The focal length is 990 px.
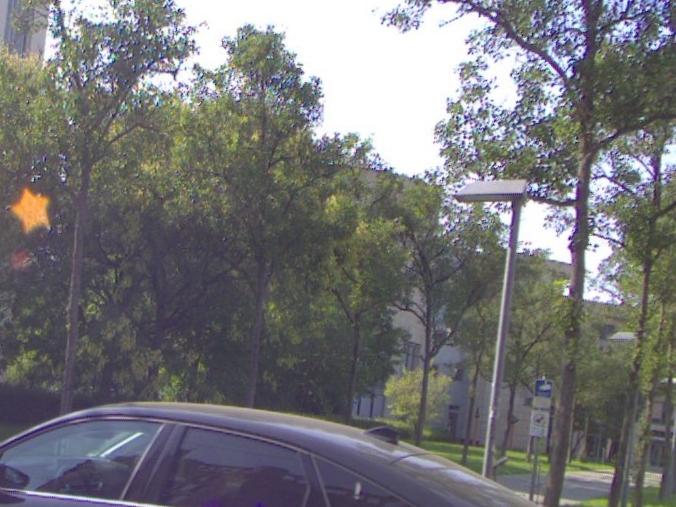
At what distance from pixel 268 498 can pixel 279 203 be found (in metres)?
15.1

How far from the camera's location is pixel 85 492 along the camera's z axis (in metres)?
4.79

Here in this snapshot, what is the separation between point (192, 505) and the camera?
443 centimetres

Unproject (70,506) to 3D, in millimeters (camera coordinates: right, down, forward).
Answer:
(-1237, 1135, 4422)

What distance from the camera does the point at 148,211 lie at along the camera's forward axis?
20.3 metres

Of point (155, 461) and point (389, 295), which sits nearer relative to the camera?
point (155, 461)

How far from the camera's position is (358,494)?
13.7 feet

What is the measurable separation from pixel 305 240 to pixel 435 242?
8.39 metres

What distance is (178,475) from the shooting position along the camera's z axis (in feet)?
14.7

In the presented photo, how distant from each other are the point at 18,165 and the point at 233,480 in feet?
37.4

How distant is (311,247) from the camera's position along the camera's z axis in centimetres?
2174

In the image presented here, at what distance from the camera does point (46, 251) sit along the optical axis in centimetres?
2673

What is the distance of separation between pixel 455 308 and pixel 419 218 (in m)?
2.73

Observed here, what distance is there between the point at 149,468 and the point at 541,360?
146ft

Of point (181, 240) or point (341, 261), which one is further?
point (341, 261)

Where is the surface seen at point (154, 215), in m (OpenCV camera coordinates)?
(-3.75, -0.78, 20.31)

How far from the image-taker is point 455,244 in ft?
96.7

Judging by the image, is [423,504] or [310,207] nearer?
[423,504]

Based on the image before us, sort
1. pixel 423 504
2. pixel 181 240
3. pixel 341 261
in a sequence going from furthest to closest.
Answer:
pixel 341 261
pixel 181 240
pixel 423 504

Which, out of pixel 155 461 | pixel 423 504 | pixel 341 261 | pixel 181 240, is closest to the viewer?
pixel 423 504

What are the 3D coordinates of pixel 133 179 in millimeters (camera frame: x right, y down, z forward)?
(-3142, -1123, 15203)

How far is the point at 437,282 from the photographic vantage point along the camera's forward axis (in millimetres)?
30710

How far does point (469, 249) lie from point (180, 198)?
1283 cm
